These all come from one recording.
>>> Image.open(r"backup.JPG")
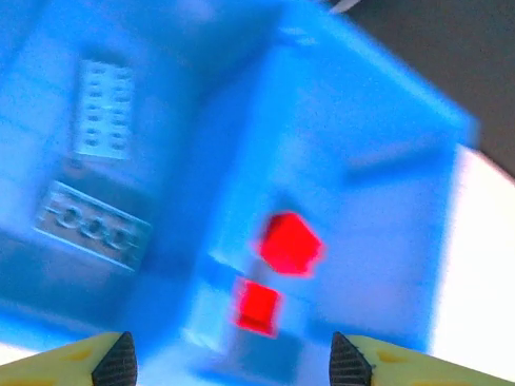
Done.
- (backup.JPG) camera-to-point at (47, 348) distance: 20 cm
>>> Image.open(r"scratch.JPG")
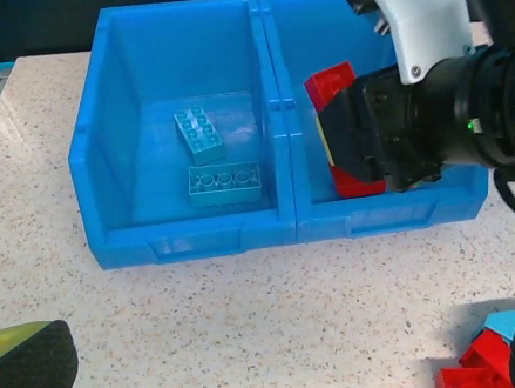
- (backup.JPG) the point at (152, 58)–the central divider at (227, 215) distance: 17 cm
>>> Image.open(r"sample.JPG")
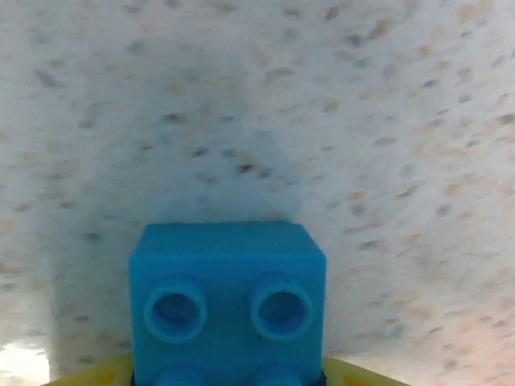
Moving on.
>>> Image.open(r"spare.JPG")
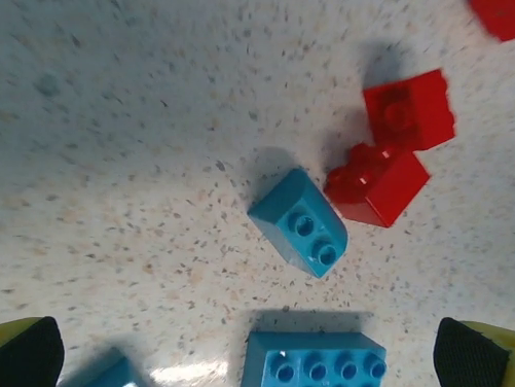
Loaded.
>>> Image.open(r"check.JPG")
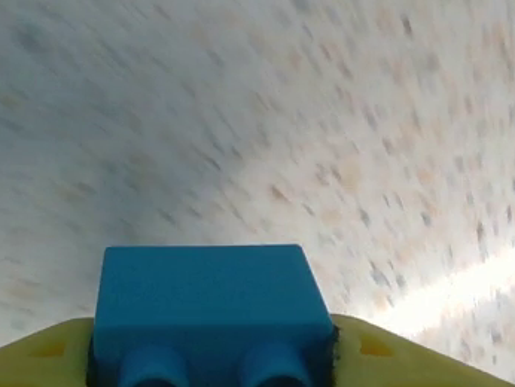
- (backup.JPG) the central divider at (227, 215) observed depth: 20 cm
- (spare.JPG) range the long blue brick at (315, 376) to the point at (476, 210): 14 cm
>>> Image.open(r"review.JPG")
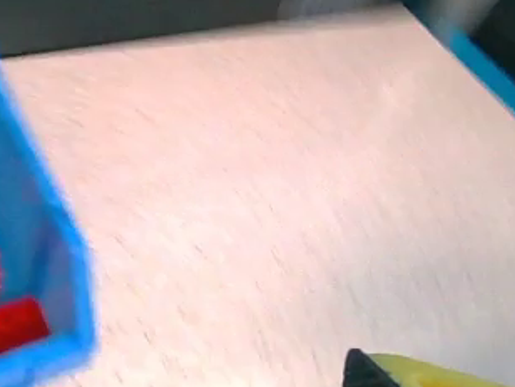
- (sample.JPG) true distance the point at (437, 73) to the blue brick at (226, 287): 6 cm
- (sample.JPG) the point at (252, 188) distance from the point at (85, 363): 5 cm
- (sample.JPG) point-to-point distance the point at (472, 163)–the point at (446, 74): 2 cm
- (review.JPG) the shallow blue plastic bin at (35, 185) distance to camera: 40 cm
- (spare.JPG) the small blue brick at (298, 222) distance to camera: 15 cm
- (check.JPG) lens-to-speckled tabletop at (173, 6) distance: 15 cm
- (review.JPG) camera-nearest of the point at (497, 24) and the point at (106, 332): the point at (106, 332)
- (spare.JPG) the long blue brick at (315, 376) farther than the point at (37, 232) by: 3 cm
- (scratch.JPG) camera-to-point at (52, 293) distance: 38 cm
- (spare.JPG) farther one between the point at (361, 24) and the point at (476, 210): the point at (476, 210)
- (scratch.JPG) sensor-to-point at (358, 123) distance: 26 cm
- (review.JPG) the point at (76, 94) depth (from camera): 62 cm
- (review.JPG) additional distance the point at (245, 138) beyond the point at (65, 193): 12 cm
